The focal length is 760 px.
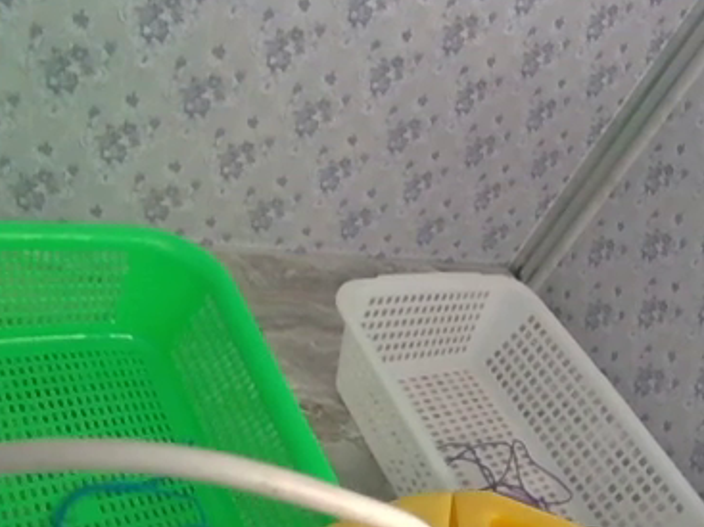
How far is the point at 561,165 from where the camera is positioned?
0.97 metres

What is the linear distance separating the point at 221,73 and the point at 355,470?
0.38 metres

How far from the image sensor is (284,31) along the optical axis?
2.263 ft

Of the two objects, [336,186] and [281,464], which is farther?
[336,186]

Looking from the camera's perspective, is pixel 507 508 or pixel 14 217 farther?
pixel 14 217

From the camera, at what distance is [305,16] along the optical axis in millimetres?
685

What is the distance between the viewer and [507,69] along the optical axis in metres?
0.82

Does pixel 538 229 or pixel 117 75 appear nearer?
pixel 117 75

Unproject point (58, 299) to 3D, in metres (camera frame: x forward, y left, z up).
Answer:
(0.615, 0.226, -0.028)

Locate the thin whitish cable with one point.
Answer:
(108, 455)

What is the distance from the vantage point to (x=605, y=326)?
38.81 inches

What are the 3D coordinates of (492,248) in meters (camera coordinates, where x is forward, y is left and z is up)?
(1.046, -0.198, 0.022)

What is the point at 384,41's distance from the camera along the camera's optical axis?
0.74 metres

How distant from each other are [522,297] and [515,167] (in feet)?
0.70

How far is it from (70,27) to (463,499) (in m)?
0.62

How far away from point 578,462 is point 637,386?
250 mm

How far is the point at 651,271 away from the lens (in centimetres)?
92.7

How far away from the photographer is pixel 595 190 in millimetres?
992
